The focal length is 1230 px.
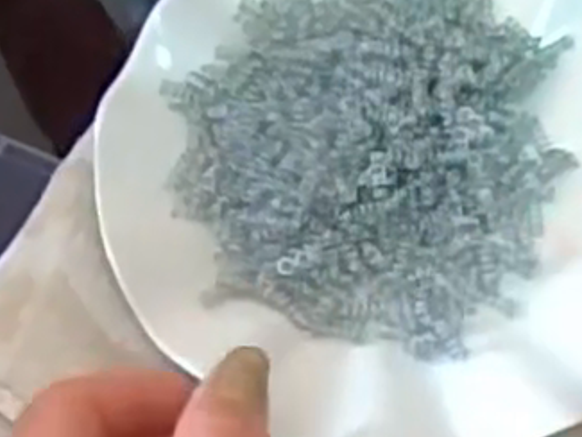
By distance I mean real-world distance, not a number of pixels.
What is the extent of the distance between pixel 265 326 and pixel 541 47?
0.13m

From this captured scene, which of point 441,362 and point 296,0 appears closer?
point 441,362

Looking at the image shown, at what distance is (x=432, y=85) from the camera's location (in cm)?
38.9

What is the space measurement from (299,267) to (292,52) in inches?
2.90

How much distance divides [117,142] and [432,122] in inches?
3.91

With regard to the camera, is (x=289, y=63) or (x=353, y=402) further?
(x=289, y=63)

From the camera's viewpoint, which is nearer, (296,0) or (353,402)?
(353,402)

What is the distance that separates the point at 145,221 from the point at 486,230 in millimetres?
106

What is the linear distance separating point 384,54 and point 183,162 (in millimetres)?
73

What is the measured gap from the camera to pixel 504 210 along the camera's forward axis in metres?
0.40

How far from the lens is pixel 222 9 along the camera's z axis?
414mm

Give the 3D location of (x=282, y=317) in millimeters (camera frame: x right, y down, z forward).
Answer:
(-3, 30, 374)

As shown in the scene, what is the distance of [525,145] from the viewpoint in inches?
16.01

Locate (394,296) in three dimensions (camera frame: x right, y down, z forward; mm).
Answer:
(31, 23, 379)

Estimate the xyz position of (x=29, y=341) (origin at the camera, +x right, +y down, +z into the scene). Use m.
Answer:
(-0.080, 0.038, 0.374)

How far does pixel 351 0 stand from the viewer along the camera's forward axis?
410 millimetres

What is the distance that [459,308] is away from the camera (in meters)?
0.38

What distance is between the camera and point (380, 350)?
37.2cm

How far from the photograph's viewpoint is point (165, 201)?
1.267 ft

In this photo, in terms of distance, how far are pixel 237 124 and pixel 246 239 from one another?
39mm

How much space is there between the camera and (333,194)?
37.5 cm
